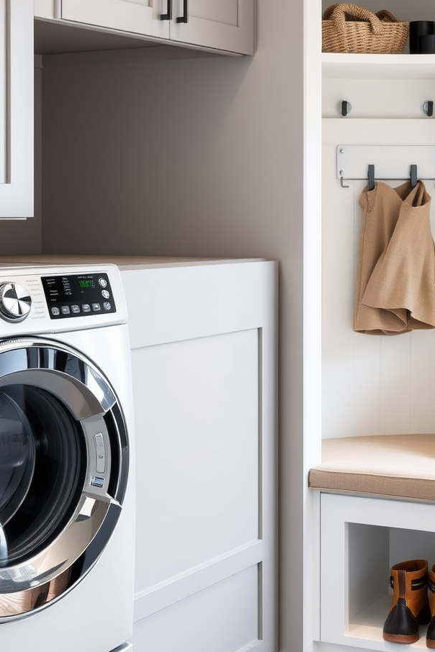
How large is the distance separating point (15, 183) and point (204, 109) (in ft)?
3.00

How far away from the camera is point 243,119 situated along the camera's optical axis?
9.46ft

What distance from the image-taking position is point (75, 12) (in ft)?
7.43

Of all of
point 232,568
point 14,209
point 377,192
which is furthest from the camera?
point 377,192

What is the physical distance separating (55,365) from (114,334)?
0.62 ft

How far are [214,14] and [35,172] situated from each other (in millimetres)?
847

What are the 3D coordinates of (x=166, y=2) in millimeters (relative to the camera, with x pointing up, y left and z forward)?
(760, 121, 2536)

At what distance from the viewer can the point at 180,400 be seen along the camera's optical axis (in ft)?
8.18

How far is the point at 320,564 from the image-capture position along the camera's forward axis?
2.92 metres

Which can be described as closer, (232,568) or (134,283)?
(134,283)

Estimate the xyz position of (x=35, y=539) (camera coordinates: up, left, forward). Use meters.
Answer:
(-0.39, 0.33, 2.00)

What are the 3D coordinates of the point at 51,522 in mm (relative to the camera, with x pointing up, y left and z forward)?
(-362, 305, 2026)

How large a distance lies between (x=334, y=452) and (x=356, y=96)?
1058mm

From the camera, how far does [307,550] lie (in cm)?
289

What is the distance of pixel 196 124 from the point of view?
295cm

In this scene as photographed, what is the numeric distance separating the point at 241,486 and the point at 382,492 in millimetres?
368

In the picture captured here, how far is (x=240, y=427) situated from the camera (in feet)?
8.95

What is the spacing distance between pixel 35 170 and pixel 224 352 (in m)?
0.99

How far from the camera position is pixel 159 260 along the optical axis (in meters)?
2.61

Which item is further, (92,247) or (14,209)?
(92,247)

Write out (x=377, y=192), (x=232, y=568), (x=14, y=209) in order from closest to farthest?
(x=14, y=209)
(x=232, y=568)
(x=377, y=192)

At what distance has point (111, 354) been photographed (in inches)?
81.6

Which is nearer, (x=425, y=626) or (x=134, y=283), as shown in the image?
(x=134, y=283)
